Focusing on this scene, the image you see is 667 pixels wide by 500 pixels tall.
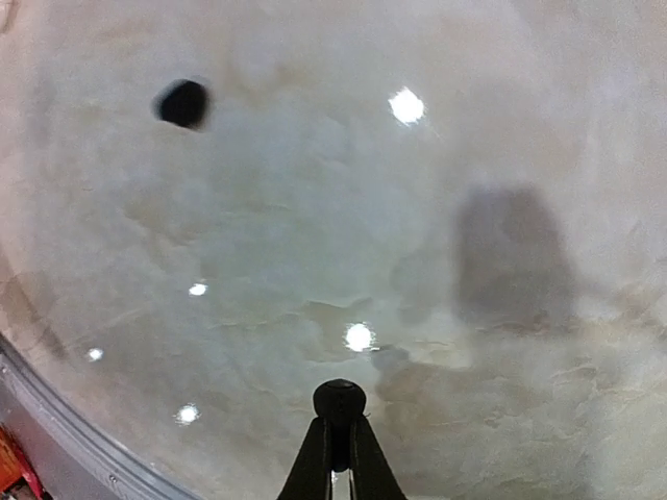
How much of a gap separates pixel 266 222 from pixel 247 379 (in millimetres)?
84

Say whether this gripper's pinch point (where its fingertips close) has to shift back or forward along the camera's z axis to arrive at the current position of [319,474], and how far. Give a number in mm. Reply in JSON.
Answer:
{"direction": "back", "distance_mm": 30}

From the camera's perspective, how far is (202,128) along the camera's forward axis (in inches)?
5.95

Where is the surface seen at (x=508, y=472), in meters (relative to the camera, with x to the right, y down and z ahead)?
(0.085, 0.110, 0.137)

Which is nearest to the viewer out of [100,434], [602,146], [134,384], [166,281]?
[602,146]

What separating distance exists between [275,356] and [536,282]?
12.0 centimetres

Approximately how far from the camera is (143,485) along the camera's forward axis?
25.6cm

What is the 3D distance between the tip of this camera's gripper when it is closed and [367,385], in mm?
59

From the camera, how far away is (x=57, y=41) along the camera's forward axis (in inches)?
7.11

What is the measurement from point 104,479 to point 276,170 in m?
0.42

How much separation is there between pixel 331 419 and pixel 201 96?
145mm

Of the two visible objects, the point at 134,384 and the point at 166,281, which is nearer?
the point at 166,281

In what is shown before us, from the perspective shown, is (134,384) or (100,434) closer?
(134,384)

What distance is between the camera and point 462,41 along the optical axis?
10.9 cm

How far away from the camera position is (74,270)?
21.1 centimetres

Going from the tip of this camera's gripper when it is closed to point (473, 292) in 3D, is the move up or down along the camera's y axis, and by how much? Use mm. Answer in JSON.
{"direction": "up", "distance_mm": 36}

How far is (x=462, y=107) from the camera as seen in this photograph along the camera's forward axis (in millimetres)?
115

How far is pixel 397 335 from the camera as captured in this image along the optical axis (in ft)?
0.46

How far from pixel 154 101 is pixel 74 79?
95mm

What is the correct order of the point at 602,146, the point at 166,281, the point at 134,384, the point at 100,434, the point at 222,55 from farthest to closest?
the point at 100,434 → the point at 134,384 → the point at 166,281 → the point at 222,55 → the point at 602,146

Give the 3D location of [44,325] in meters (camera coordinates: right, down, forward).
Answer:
(-0.276, 0.073, 0.253)

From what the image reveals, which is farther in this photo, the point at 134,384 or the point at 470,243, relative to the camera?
the point at 134,384

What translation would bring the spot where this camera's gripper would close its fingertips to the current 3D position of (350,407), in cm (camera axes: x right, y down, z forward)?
(0.3, -0.8, -0.1)

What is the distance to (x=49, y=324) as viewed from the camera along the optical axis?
0.815ft

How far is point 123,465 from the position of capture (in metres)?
0.26

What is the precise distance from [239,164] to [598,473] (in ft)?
0.77

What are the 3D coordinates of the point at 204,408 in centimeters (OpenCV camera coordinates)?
(-7.9, 9.7, 19.1)
